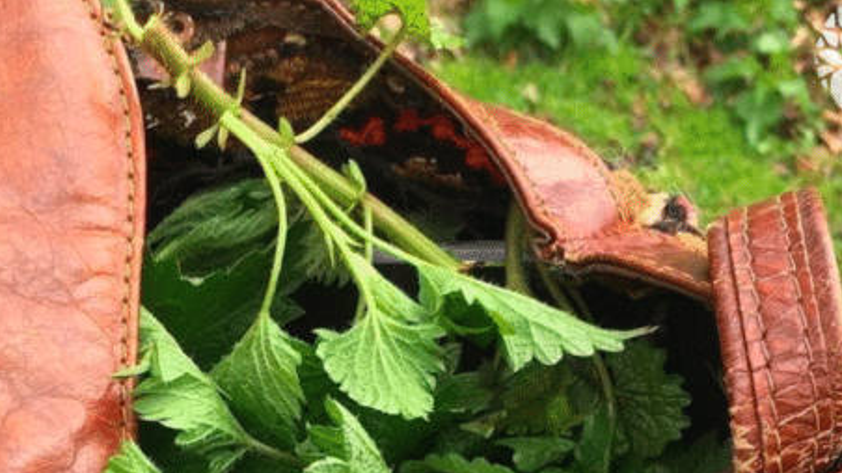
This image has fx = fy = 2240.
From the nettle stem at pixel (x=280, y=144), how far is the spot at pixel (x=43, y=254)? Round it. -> 7 cm
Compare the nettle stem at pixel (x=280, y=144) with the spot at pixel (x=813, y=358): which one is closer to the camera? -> the spot at pixel (x=813, y=358)
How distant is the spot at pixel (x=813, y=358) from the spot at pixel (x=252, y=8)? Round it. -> 19 cm
